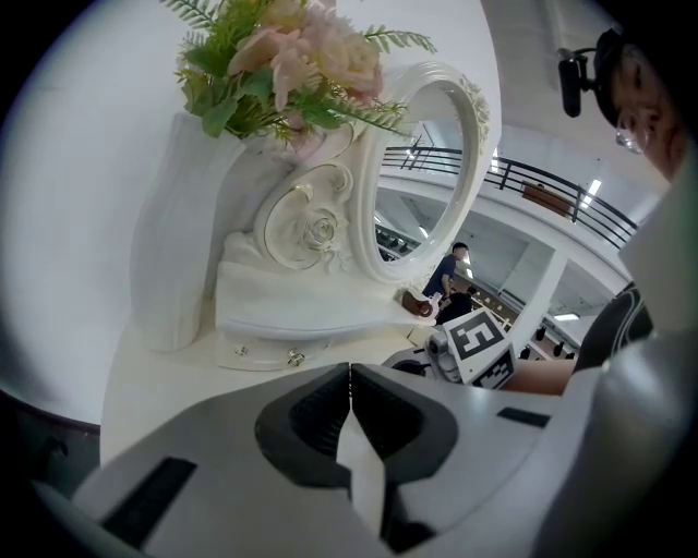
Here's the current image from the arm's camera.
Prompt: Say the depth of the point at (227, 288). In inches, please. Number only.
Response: 6.7

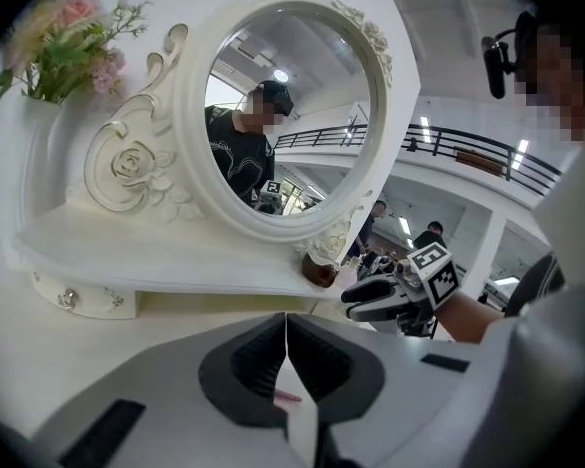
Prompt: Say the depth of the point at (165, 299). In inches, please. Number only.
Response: 7.7

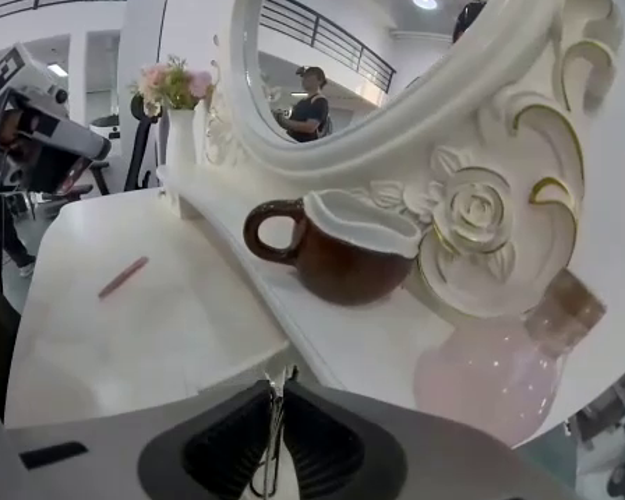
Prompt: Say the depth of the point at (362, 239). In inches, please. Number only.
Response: 5.1

